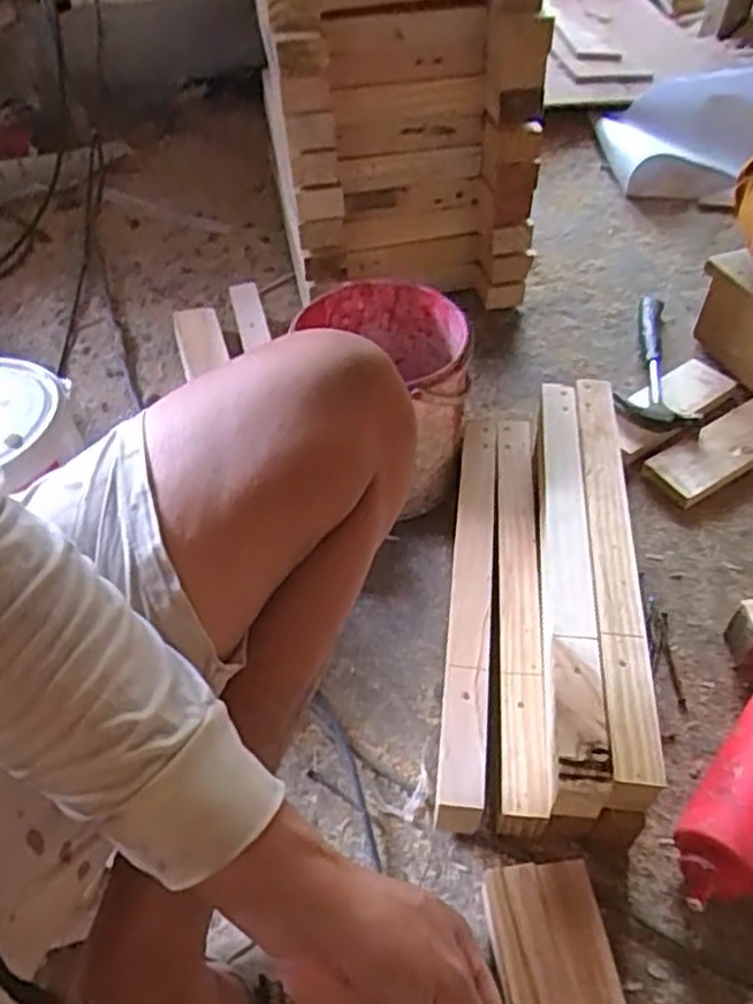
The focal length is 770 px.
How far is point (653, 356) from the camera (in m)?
0.96
